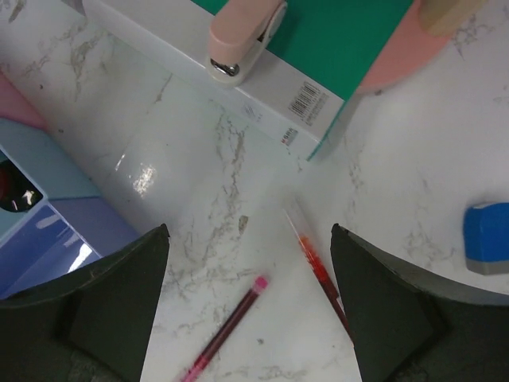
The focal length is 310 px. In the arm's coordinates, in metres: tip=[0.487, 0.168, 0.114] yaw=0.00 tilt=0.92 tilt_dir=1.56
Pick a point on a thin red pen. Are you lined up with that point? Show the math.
Thin red pen: at (260, 284)
Where the gripper would land if lowered vertically: (248, 224)
Gap right in the image: about 0.009 m
Gap up in the image: about -0.047 m
Image right, in the arm's axes = (cos(yaw), sin(yaw)) = (cos(0.00), sin(0.00)) = (1.000, 0.000)
Image up, in the arm's axes = (-sin(yaw), cos(yaw)) = (0.000, 1.000)
Move = gap right * image right + gap up * image up = 0.009 * (1.000, 0.000) + (-0.047) * (0.000, 1.000) = (0.009, -0.047) m
New position = tip + move = (0.487, 0.168) + (0.009, -0.047) = (0.496, 0.121) m
Distance to move = sqrt(0.009^2 + (-0.047)^2) = 0.048 m
Lined up (within 0.02 m)? 0.048 >= 0.02, so no
